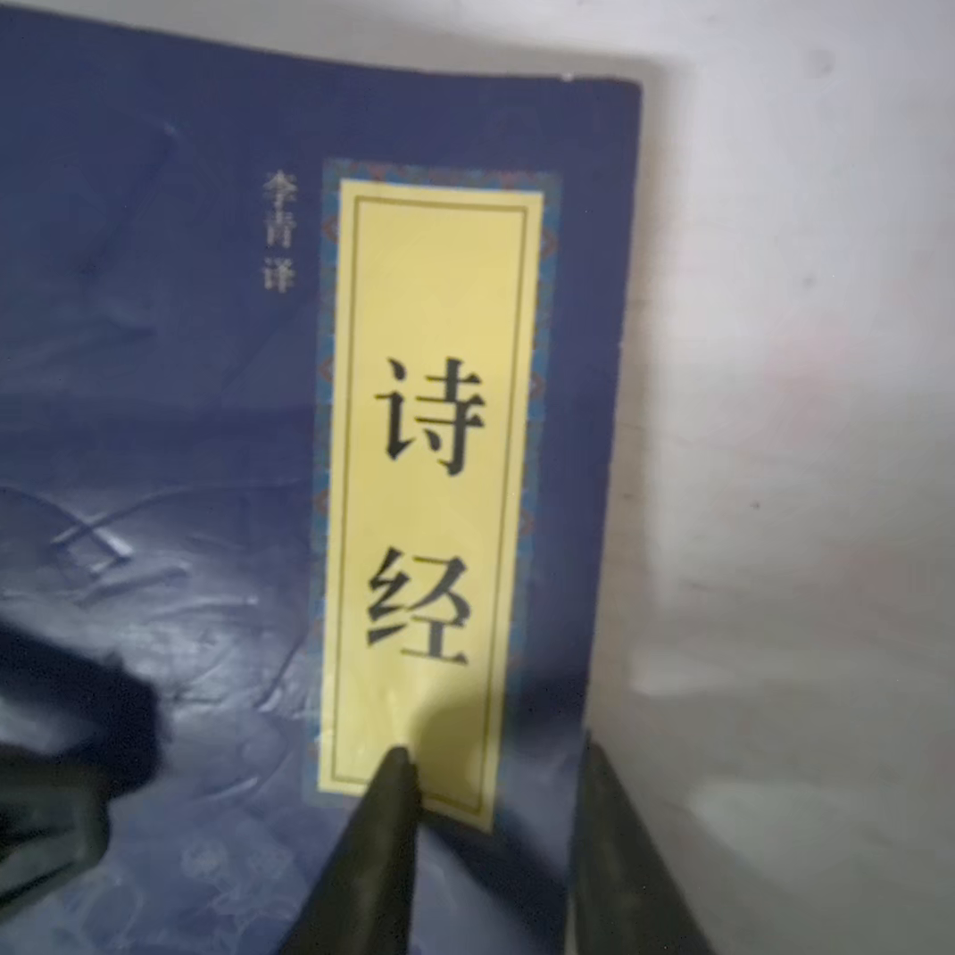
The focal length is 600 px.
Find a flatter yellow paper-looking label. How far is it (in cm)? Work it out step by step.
Location: (427, 463)
Endpoints: (329, 499), (519, 510)
Span in the image = √((519 − 329)² + (510 − 499)²) = 190 px
Actual span ≈ 2.9 cm
Depth = focal length × actual span / span in the image = 600 × 2.9 / 190 = 9.2 cm
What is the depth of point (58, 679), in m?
0.103
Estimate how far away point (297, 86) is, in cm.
8.7
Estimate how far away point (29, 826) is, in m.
0.096
